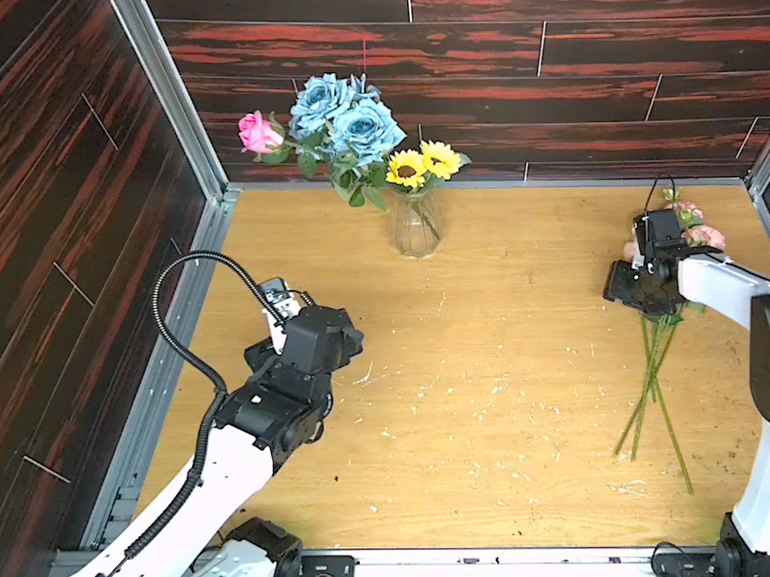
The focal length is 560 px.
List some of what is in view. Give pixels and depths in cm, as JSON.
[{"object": "yellow sunflower small", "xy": [441, 159], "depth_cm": 96.0}, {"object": "magenta rose", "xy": [258, 134], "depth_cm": 74.4}, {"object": "yellow sunflower large", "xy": [405, 167], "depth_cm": 97.4}]
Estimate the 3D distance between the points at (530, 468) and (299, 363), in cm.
43.8
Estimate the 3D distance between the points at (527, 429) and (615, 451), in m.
0.137
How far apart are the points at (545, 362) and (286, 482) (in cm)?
45.1
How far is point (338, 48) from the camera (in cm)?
98.7
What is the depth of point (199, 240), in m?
1.193
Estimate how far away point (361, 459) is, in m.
0.863
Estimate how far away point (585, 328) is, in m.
1.008
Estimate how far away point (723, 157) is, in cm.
119.8
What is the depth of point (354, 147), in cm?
78.6
